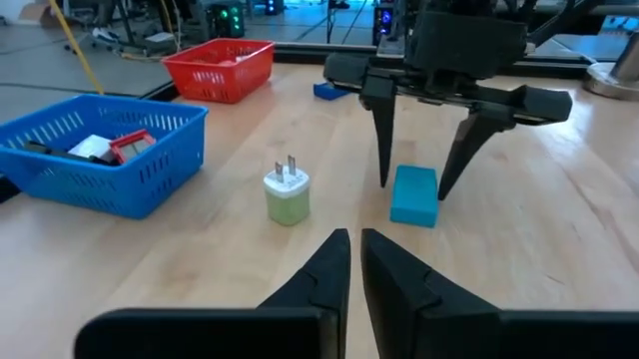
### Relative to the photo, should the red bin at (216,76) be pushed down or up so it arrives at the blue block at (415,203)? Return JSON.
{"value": "down"}

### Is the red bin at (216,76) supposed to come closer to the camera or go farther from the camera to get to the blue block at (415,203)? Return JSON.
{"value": "closer"}

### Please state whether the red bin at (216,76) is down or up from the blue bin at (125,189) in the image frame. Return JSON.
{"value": "up"}

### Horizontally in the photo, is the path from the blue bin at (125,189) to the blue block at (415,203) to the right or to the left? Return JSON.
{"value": "right"}

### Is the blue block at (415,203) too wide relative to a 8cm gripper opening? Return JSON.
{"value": false}

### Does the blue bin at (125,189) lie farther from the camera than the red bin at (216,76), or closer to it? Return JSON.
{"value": "closer"}

